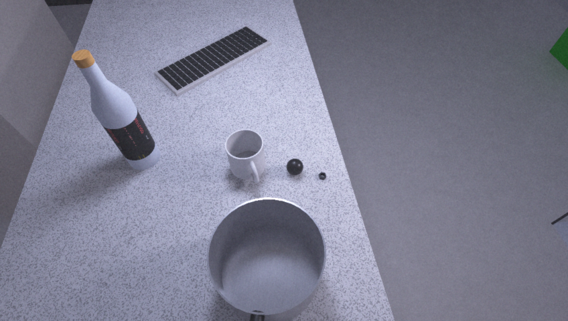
**Question:** From where the camera stands, is the keyboard @ (x=211, y=60) or the mug @ (x=246, y=148) closer?
**Answer:** Going with the mug.

**Question:** Find the distance between the pot @ (x=266, y=259) and the camera. Give it in cm.
**Answer:** 64.4 cm.

**Question:** Is the ball @ (x=295, y=166) less than 130 cm away from where the picture was taken?
**Answer:** yes

**Question:** Give the 3D distance separating the keyboard @ (x=211, y=60) and the mug @ (x=246, y=148). Give it in cm.
**Answer:** My estimate is 36.5 cm.

**Question:** Report the depth value at pixel (x=429, y=122). Give it in cm.
**Answer:** Depth: 206.5 cm.

**Question:** Relative to the camera, is pixel (x=366, y=191) nearer than pixel (x=226, y=226)?
**Answer:** no

**Question:** Tell me how far into the scene pixel (x=216, y=146) sits, measured from the camera. Give it in cm.
**Answer:** Looks like 81.9 cm.

